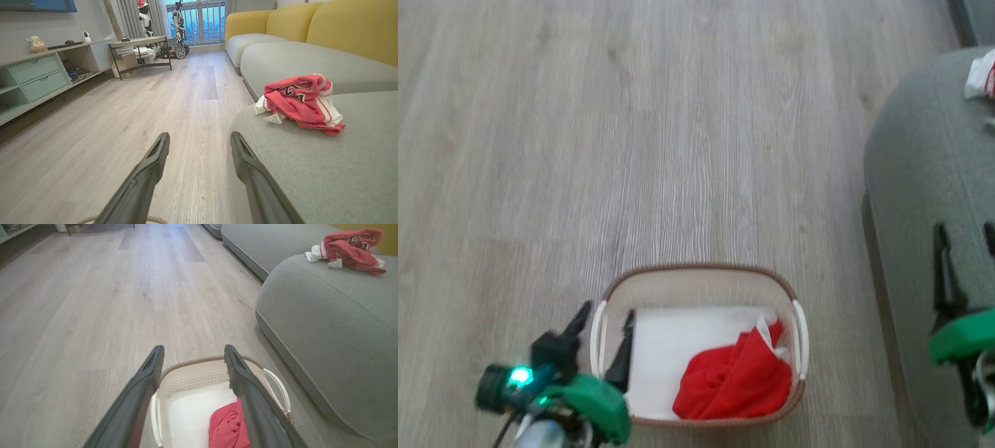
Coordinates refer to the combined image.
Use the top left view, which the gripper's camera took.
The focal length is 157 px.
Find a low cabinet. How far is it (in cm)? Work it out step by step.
Location: (37, 75)
Edge pixels: (40, 52), (60, 92)
Apparent size = √((60 - 40)² + (92 - 52)²) = 45 px
Real size ≈ 36.5 cm
Distance = focal length · real size / apparent size = 157 · 36.5 / 45 = 127.3 cm
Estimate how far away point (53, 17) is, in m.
1.734
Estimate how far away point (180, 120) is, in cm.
109.6
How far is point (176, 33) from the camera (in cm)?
304.3
